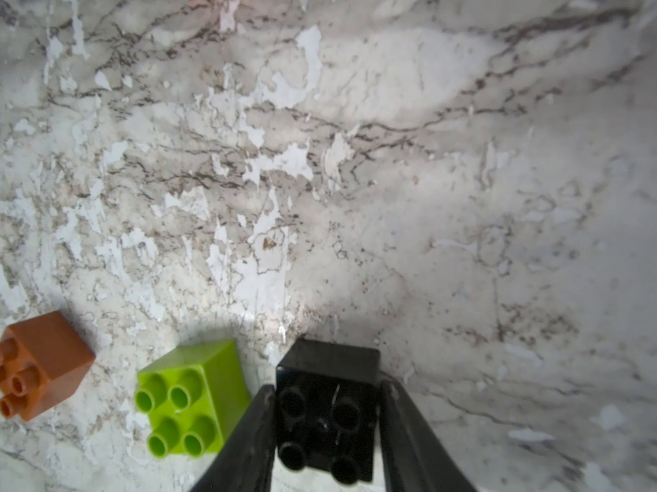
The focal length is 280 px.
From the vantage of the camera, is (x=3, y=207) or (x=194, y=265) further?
(x=3, y=207)

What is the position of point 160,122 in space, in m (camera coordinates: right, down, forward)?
(-0.067, -0.046, 0.108)

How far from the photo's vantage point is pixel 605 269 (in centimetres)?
7.9

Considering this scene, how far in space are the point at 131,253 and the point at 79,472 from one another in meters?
0.125

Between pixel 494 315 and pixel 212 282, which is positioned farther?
pixel 212 282

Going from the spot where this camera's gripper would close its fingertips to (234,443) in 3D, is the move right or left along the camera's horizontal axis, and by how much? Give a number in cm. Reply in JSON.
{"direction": "left", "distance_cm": 2.2}

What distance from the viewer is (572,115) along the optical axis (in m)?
0.076

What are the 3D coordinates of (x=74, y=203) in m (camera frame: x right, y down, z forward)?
(-0.117, -0.018, 0.124)

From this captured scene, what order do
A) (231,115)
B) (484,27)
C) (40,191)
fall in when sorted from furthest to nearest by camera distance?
1. (40,191)
2. (231,115)
3. (484,27)

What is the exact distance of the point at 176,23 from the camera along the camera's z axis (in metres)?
0.101

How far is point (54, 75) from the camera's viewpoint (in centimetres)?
11.8

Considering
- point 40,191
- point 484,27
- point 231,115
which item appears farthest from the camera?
point 40,191

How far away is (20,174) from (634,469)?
26.3 centimetres

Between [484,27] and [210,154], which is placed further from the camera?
[210,154]

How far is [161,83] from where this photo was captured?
106 millimetres

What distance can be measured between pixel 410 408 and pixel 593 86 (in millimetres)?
96

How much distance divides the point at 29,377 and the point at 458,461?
0.564ft

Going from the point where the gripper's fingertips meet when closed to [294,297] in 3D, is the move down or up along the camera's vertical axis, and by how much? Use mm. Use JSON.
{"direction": "up", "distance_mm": 32}

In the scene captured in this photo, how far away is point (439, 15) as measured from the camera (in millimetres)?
81

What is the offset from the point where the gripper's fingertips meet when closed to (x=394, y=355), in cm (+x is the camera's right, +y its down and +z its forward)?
(2.4, -1.5, 0.1)

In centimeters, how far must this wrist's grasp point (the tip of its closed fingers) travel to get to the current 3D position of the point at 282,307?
3.4

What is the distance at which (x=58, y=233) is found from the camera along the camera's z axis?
0.129 meters

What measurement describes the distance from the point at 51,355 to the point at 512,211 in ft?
0.622

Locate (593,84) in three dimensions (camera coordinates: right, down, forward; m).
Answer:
(0.070, -0.040, 0.074)

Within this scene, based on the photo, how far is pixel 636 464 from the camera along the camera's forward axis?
83mm

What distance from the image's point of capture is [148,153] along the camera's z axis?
0.111 meters

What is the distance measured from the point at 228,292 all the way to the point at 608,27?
0.452 feet
